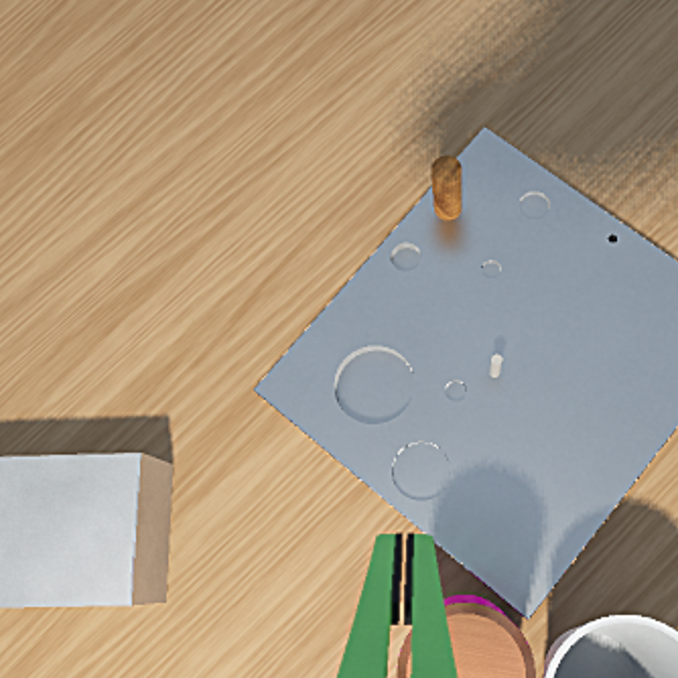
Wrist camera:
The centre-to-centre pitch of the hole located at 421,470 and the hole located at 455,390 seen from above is 4.9 centimeters.
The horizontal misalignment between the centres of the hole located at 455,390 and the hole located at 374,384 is 4.7 centimeters.
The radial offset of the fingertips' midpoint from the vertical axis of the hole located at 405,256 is 17.9 centimeters.
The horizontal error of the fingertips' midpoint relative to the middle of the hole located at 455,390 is 9.6 centimeters.
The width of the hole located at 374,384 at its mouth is 4.6 centimeters.
